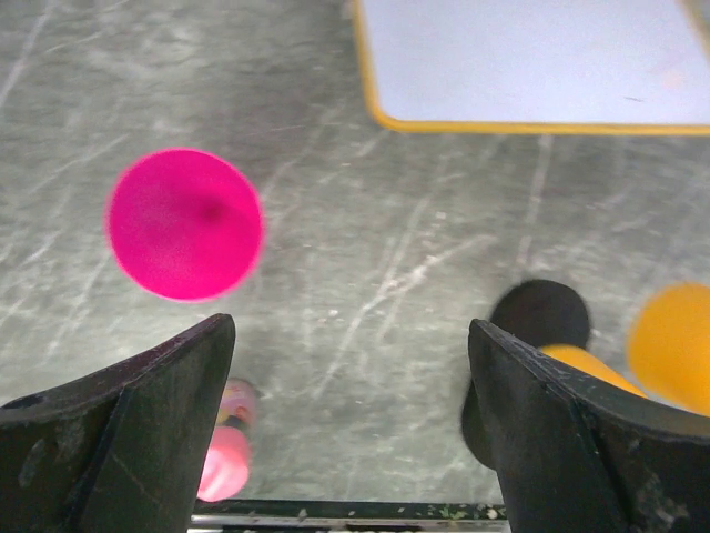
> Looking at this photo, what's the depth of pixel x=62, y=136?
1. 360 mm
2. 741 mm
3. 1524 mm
1
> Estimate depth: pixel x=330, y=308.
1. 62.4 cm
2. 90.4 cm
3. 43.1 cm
3
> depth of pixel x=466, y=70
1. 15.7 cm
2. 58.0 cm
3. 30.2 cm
3
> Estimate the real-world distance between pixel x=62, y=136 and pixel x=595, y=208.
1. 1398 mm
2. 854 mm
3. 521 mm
3
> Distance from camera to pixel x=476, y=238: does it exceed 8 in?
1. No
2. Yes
2
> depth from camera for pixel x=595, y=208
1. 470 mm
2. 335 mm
1
